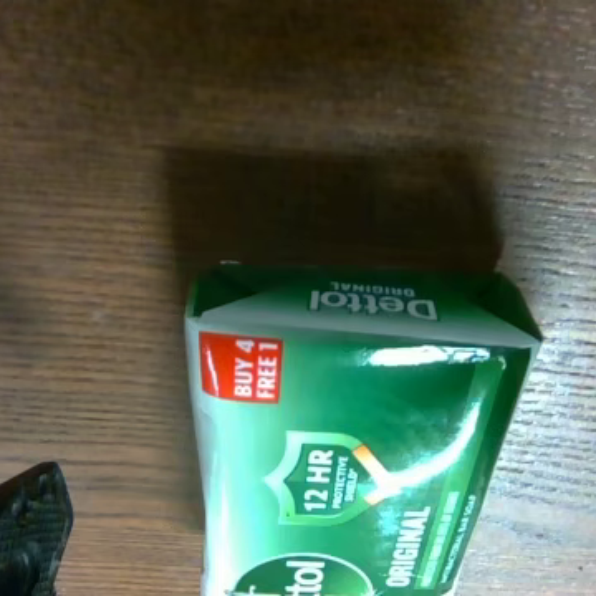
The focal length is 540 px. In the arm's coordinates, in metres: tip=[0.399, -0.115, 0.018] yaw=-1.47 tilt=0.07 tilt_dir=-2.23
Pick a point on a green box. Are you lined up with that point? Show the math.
Green box: pixel (358, 366)
Spot straight below the gripper: (325, 493)
Offset right in the image ≈ 0.006 m
Offset up in the image ≈ 0.028 m
Image right, in the arm's axes = (cos(yaw), sin(yaw)) = (cos(-1.47), sin(-1.47)) = (0.101, -0.995)
Image up, in the arm's axes = (-sin(yaw), cos(yaw)) = (0.995, 0.101)
Move = offset right × image right + offset up × image up = 0.006 × (0.101, -0.995) + 0.028 × (0.995, 0.101) = (0.028, -0.003) m
New position = tip + move = (0.399, -0.115) + (0.028, -0.003) = (0.427, -0.118) m
Distance to move = √(0.028² + (-0.003)²) = 0.028 m
Lined up (within 0.02 m)? 0.028 ≥ 0.02, so no
